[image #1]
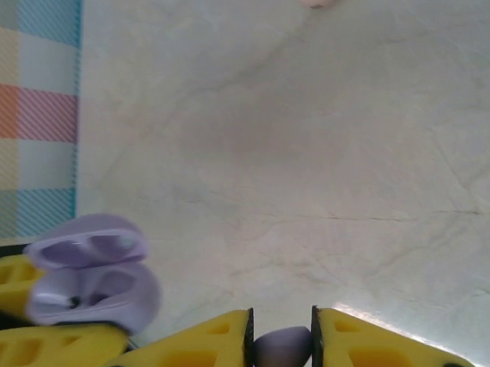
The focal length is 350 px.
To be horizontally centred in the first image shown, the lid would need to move right.
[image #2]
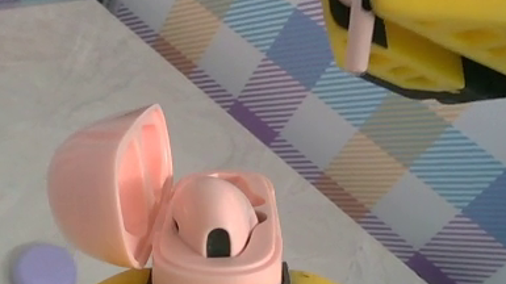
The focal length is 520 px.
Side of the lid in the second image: left.
